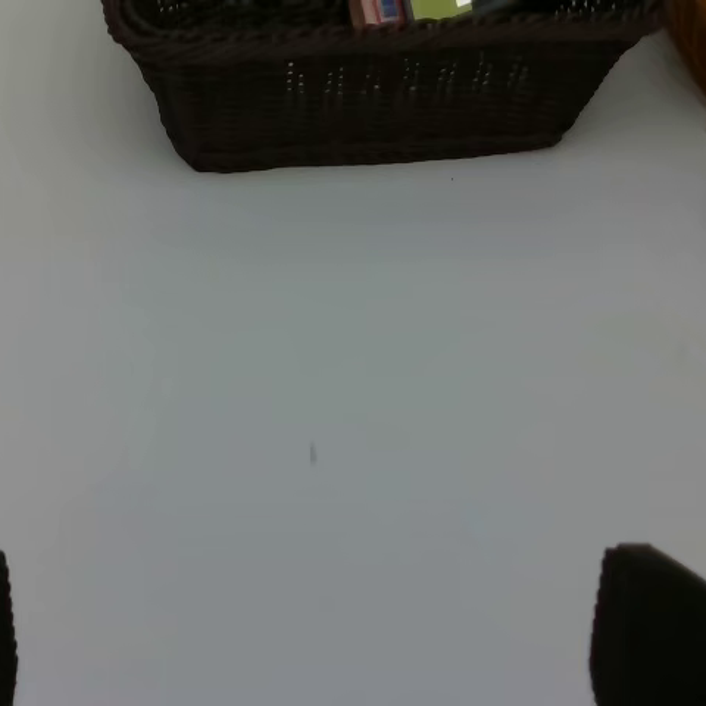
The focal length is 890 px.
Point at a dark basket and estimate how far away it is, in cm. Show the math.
Pixel: (264, 84)
Edge pixels: (150, 86), (597, 86)
Size in pixels = 597 − 150 = 447 px
Physical size ≈ 24.1 cm
Depth = focal length × physical size / size in pixels = 890 × 24.1 / 447 = 48.0 cm
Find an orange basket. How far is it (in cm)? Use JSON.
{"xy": [705, 25], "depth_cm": 54.5}
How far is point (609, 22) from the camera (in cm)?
45.0
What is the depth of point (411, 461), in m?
0.412
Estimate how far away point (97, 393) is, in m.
0.436
